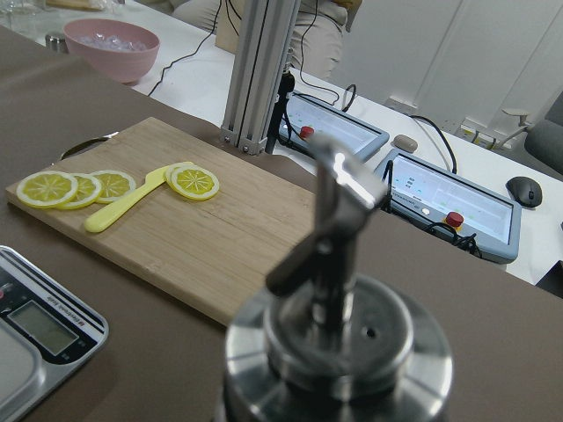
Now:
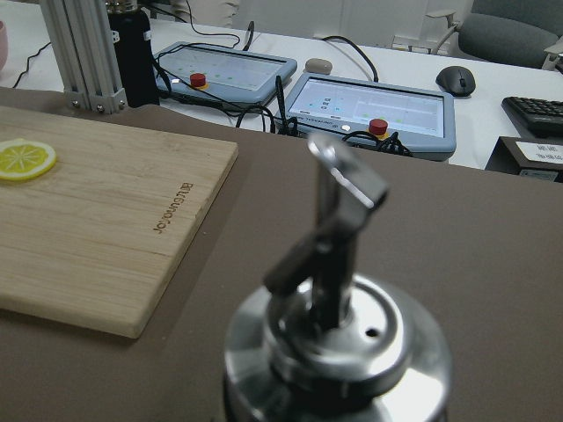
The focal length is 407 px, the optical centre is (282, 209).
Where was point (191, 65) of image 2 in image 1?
[299, 114]
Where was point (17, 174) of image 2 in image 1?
[193, 194]
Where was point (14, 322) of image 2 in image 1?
[190, 314]
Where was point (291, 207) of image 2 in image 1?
[390, 280]
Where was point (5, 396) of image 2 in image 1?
[188, 369]
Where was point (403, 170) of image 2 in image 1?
[480, 272]
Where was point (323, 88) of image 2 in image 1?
[408, 167]
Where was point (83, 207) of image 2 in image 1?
[240, 236]
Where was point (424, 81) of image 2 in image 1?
[495, 182]
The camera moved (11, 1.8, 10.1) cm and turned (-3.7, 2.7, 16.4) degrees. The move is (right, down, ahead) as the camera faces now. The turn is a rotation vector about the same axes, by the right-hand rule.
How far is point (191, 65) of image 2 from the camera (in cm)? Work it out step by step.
In image 1: (299, 114)
Lens distortion: small
Without the rotation = (299, 114) rotated by (3.7, -2.7, -16.4) degrees = (248, 88)
Parallax in x = 248 - 191 = 57 px
Pixels from centre = 248 - 282 = -34 px
Depth = (focal length * move right - pixels from centre * move ahead) / parallax = (407 * 11 - (-34) * 10.1) / 57 = (4477 - (-343.4)) / 57 = 4820.4 / 57 = 84.6 cm
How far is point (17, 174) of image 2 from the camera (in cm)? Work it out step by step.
In image 1: (193, 194)
Lens distortion: small
Without the rotation = (193, 194) rotated by (3.7, -2.7, -16.4) degrees = (168, 197)
Parallax in x = 168 - 17 = 151 px
Pixels from centre = 168 - 282 = -114 px
Depth = (focal length * move right - pixels from centre * move ahead) / parallax = (407 * 11 - (-114) * 10.1) / 151 = (4477 - (-1151.4)) / 151 = 5628.4 / 151 = 37.3 cm
